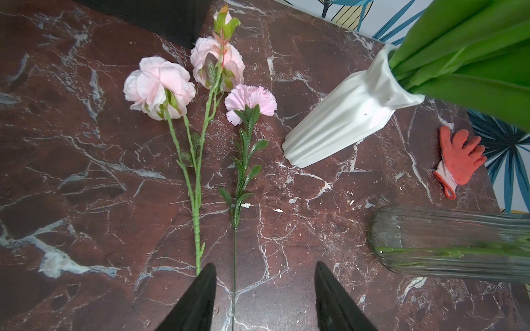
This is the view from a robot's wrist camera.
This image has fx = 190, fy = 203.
shift to point the fingers at the pink carnation at 251,95 ... left: 1 inch, up: 2 inches
